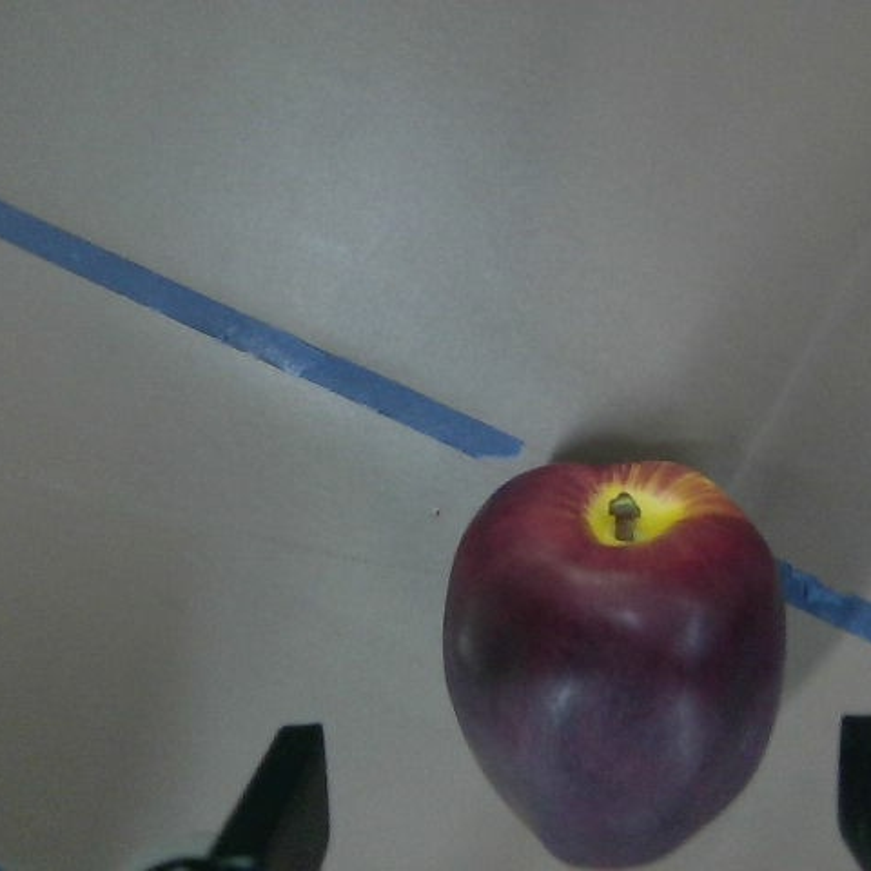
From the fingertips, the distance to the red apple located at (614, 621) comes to 24 mm.
